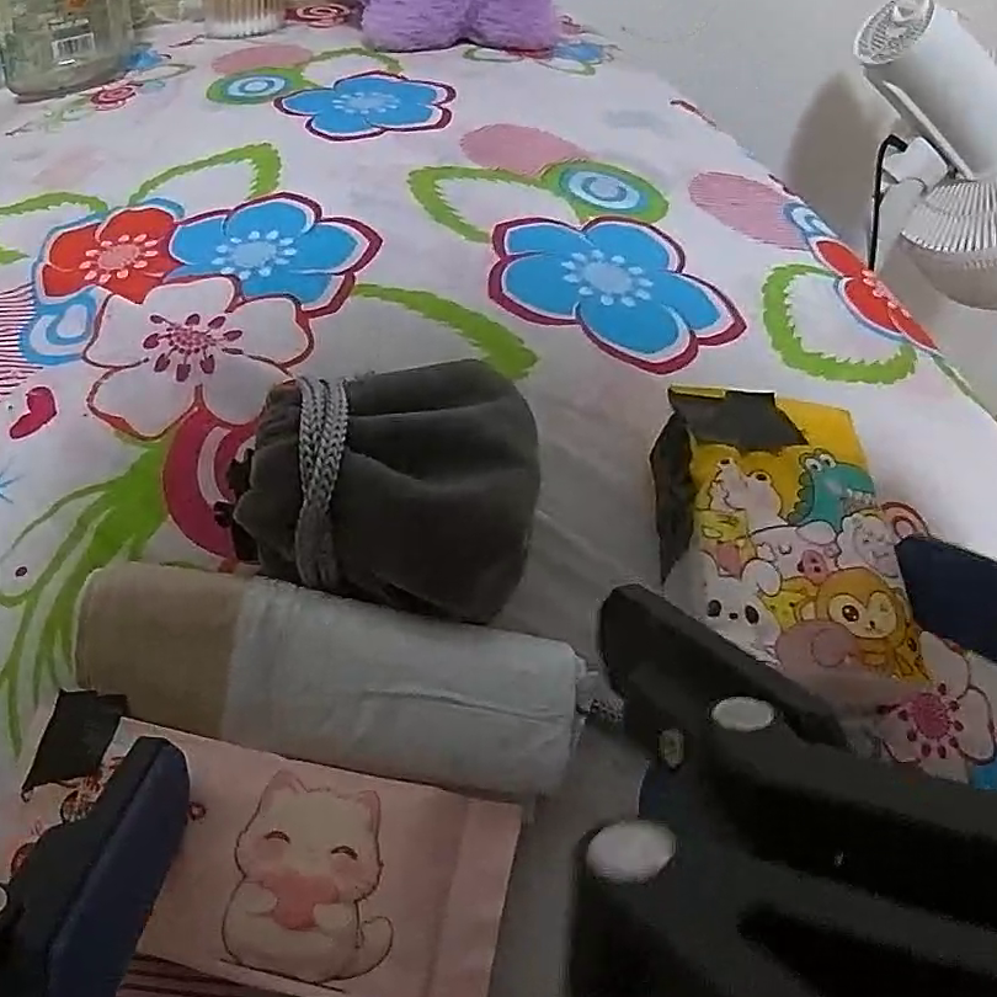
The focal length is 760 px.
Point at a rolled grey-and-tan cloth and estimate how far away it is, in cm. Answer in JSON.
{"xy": [328, 680], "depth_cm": 12.8}
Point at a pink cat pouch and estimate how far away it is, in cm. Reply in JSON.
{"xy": [328, 896], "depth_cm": 11.2}
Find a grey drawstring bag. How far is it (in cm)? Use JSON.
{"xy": [403, 490], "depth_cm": 12.6}
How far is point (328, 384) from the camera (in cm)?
13.6
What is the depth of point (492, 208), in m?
0.25
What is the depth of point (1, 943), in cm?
6.5
